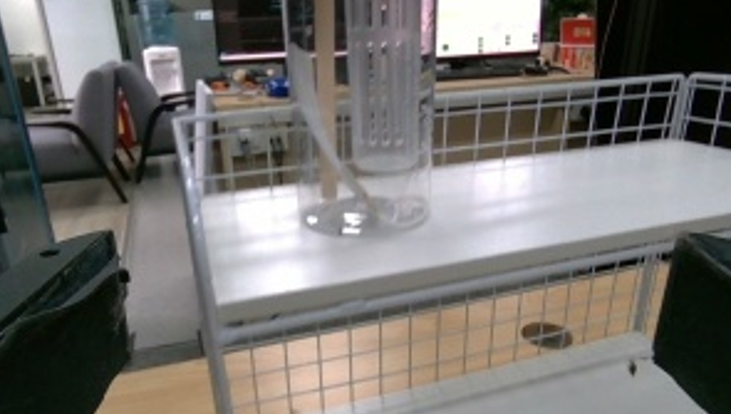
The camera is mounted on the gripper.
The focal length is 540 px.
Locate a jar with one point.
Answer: (367, 92)
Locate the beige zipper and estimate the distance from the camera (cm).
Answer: I don't see a beige zipper.
